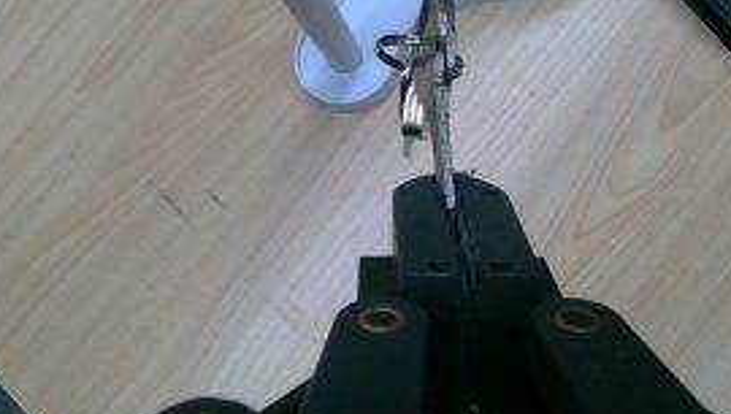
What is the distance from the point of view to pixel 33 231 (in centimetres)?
36.3

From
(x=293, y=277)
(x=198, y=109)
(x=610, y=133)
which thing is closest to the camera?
(x=610, y=133)

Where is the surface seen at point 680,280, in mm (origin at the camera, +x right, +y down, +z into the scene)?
(157, 36, 287)

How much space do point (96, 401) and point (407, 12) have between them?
0.281m

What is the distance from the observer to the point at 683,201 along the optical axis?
292mm

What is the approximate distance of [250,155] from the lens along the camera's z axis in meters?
0.341

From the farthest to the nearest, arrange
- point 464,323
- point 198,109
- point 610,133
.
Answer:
1. point 198,109
2. point 610,133
3. point 464,323

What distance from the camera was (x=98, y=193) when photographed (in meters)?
0.357

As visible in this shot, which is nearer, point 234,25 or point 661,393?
point 661,393

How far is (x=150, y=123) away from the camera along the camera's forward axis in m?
0.356

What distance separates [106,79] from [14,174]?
8.2 centimetres

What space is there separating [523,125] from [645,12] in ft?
0.294

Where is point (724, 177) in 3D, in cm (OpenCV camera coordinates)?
(18.1, -1.5, 28.9)

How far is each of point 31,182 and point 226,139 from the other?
0.423ft

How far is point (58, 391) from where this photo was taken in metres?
0.346

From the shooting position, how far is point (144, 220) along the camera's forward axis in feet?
1.144

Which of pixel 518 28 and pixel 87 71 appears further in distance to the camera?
pixel 87 71

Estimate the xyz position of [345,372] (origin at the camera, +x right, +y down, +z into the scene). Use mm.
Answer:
(-2, 18, 66)

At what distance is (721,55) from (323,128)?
0.707 feet

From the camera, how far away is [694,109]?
0.971 ft

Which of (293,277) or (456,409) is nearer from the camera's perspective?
(456,409)

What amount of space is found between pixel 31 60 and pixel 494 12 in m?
0.291

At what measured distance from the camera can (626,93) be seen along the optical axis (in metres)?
0.304
